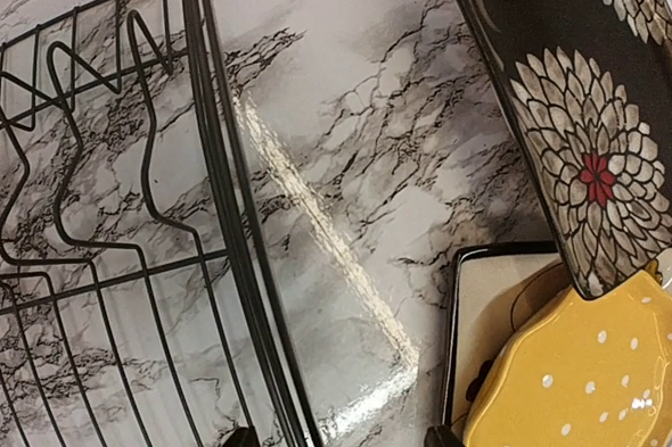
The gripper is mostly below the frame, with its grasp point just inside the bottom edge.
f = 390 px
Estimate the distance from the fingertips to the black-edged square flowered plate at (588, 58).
Roughly 8.8 inches.
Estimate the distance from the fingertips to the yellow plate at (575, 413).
Roughly 7.1 inches.
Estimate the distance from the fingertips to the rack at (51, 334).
Roughly 7.5 inches.
